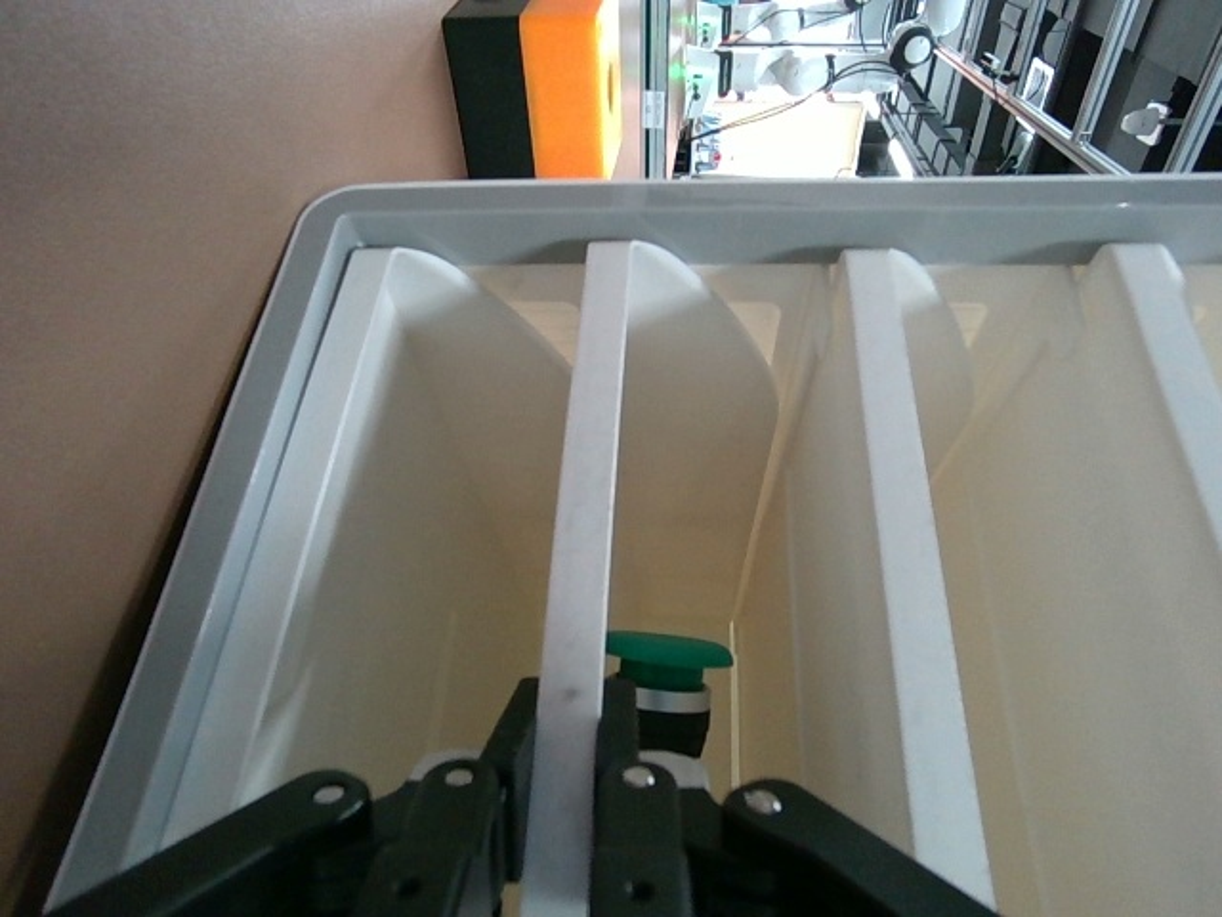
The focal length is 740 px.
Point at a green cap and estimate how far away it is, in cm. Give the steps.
Location: (655, 660)
Endpoints: (619, 658), (725, 668)
Span in pixels = sqrt((725 - 619)^2 + (668 - 658)^2) = 106 px
Physical span ≈ 2.9 cm
Distance = focal length * physical span / span in pixels = 740 * 2.9 / 106 = 20.2 cm
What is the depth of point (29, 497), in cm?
12.5
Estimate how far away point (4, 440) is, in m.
0.120
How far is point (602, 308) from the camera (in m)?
0.193
